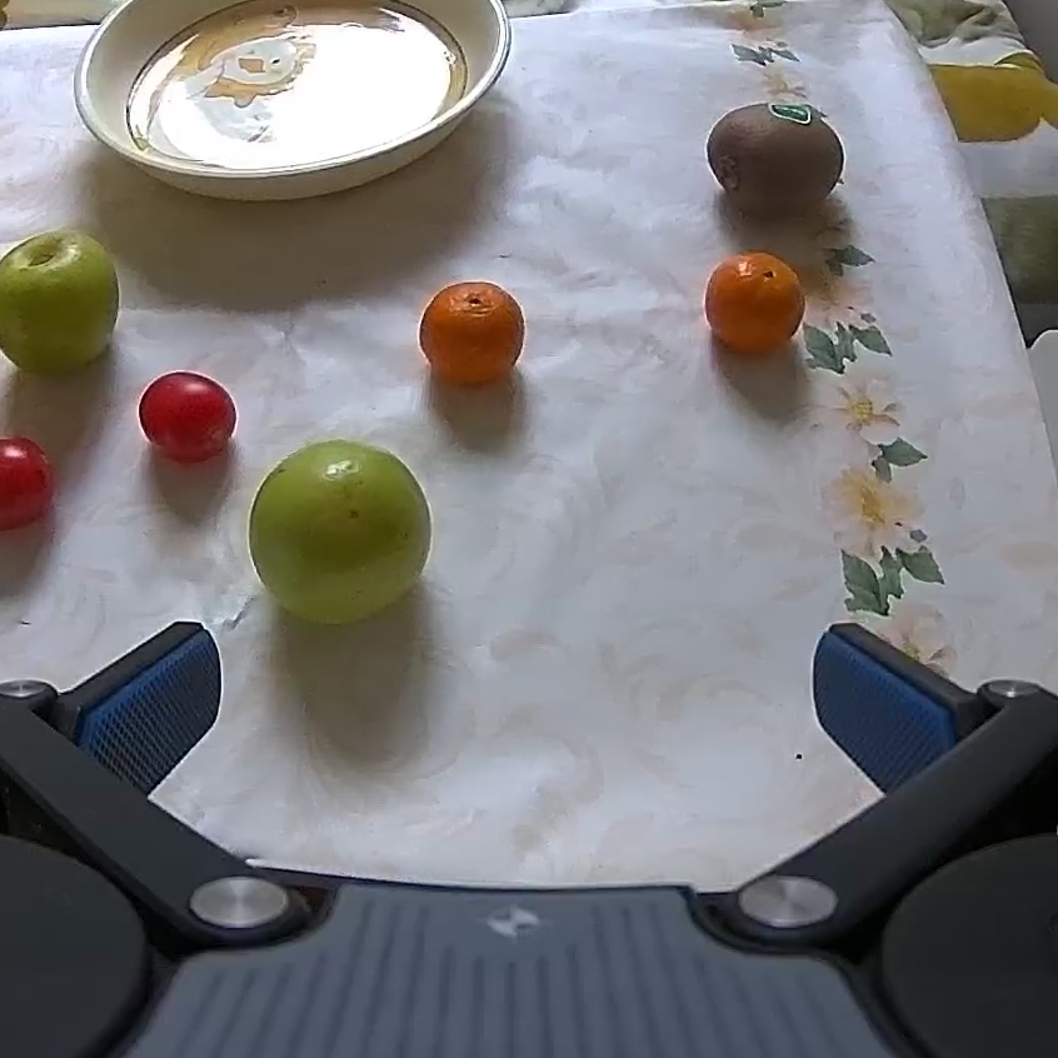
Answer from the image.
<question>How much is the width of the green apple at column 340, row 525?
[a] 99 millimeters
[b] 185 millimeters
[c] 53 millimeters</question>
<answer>[c] 53 millimeters</answer>
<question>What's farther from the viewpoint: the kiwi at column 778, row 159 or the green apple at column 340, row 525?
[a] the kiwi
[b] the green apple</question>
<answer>[a] the kiwi</answer>
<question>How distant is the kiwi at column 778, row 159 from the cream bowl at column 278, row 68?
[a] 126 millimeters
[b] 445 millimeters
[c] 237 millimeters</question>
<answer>[c] 237 millimeters</answer>
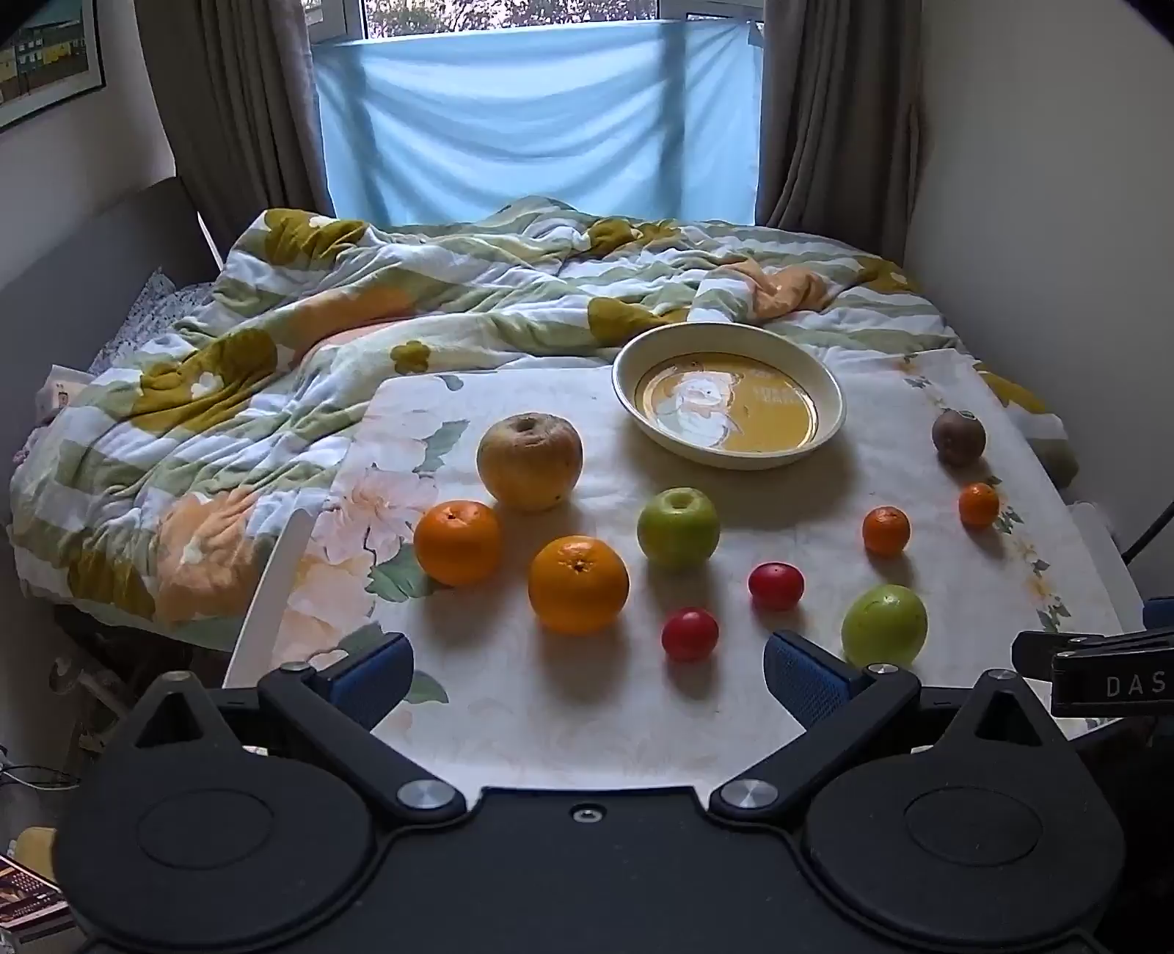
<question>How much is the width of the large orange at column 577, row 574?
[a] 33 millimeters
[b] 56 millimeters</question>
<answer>[b] 56 millimeters</answer>
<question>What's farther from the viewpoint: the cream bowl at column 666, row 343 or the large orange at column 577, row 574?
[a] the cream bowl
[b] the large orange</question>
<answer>[a] the cream bowl</answer>
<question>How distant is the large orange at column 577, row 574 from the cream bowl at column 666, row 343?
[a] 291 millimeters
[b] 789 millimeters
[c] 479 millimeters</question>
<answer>[a] 291 millimeters</answer>
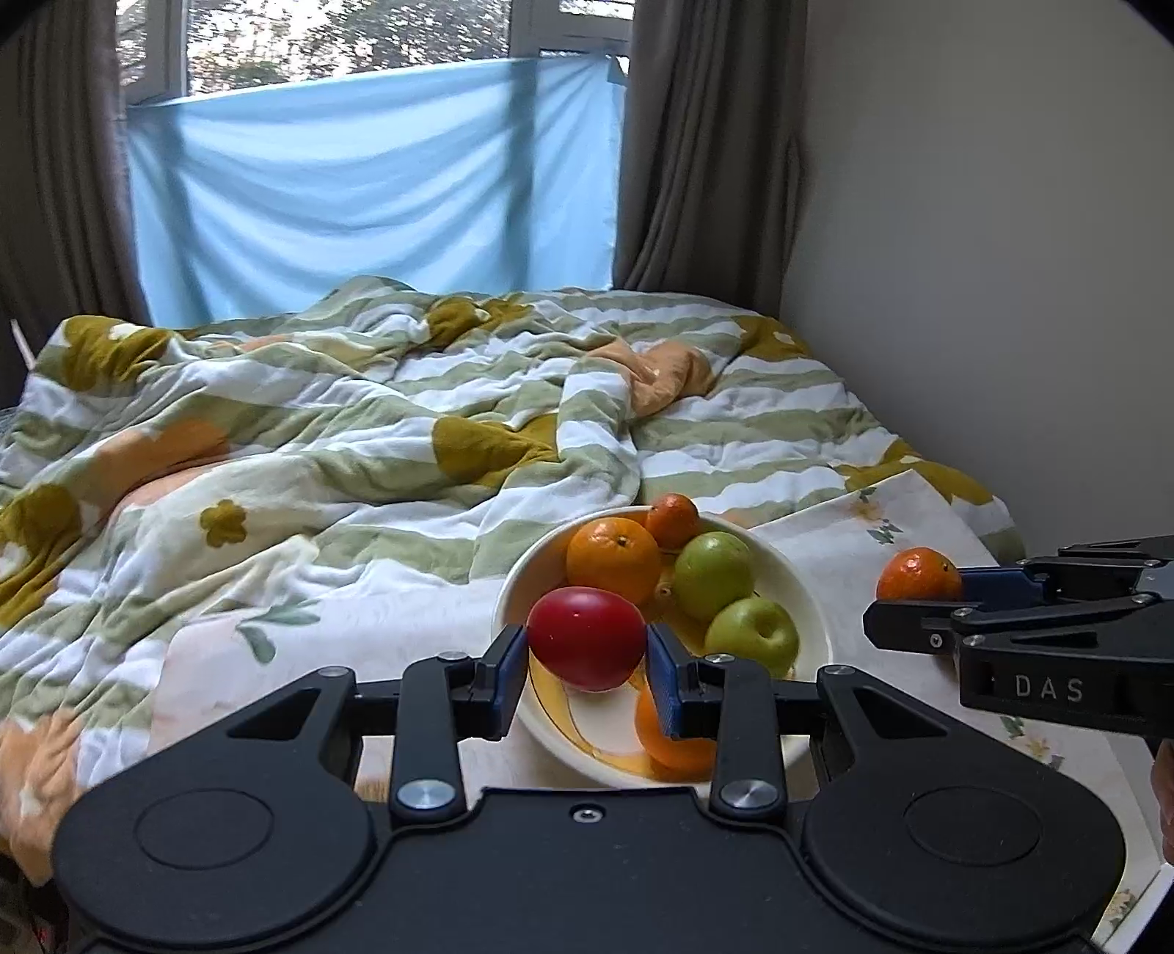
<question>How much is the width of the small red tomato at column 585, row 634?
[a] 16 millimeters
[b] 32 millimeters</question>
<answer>[b] 32 millimeters</answer>
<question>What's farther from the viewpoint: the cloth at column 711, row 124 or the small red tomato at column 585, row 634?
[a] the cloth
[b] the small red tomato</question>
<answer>[a] the cloth</answer>
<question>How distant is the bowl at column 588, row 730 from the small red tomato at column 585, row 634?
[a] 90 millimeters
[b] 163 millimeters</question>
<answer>[b] 163 millimeters</answer>
